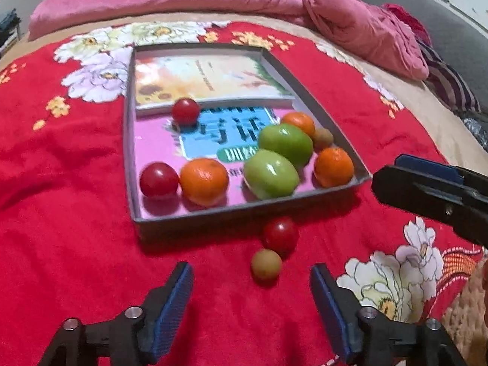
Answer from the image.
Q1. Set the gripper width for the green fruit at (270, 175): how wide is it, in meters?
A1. Something like 0.039 meters.

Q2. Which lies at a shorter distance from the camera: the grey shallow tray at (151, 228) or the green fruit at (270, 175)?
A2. Should be the grey shallow tray.

